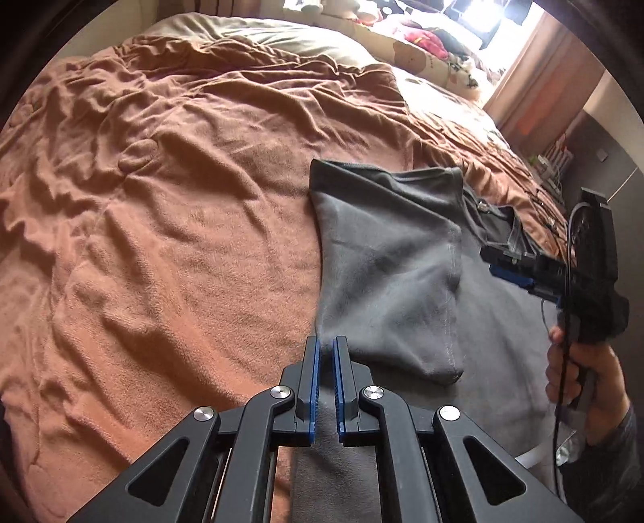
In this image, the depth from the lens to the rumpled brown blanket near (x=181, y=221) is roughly 19.2 centimeters.
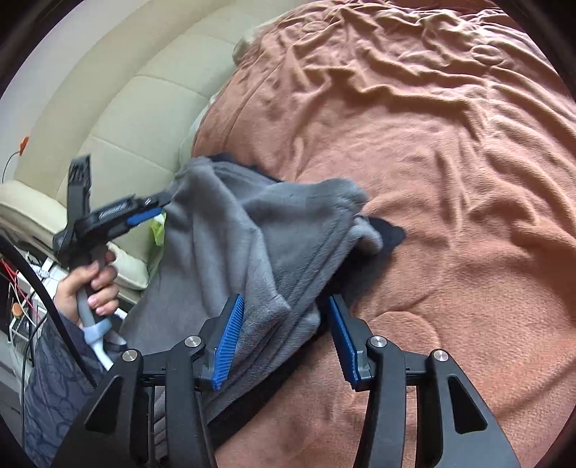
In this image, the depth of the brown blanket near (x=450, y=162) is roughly 15.2 centimeters.
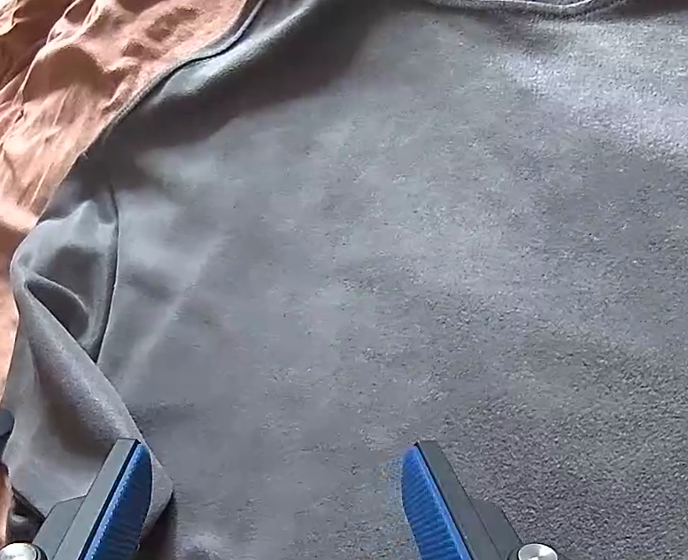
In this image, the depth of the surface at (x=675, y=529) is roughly 10.9 centimeters.
